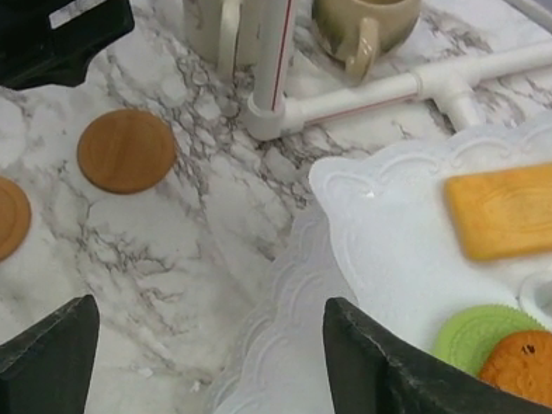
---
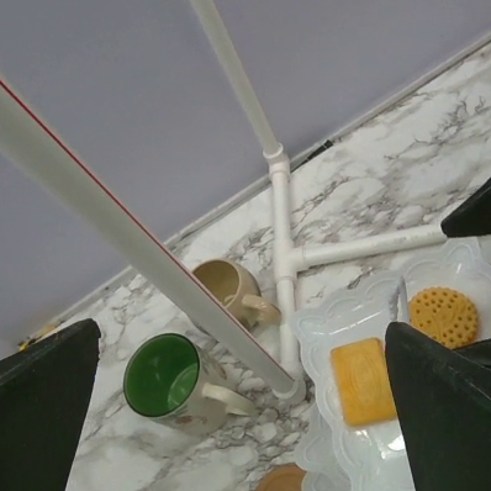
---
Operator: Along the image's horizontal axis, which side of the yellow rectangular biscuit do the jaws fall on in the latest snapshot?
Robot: left
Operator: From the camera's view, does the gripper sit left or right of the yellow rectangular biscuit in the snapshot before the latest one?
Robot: left
